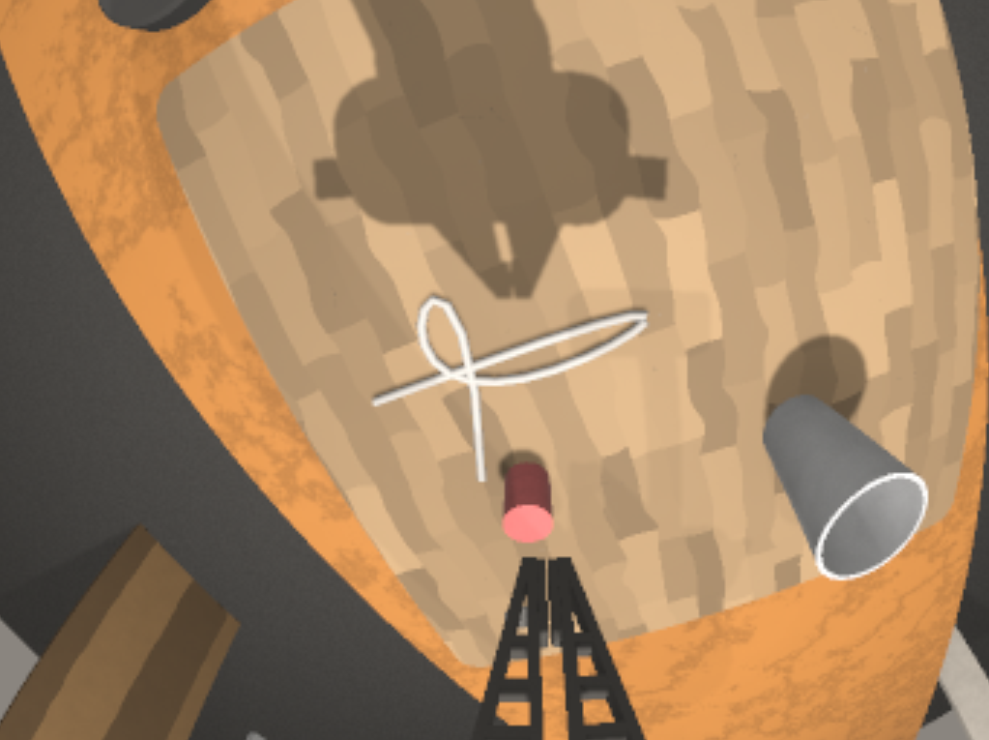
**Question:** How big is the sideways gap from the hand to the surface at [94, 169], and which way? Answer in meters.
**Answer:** 0.260 to the left

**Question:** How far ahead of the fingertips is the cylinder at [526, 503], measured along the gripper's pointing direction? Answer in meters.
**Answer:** 0.100

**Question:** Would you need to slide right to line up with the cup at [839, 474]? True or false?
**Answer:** True

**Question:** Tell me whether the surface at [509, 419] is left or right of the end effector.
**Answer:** left

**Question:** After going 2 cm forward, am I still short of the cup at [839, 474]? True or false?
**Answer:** True

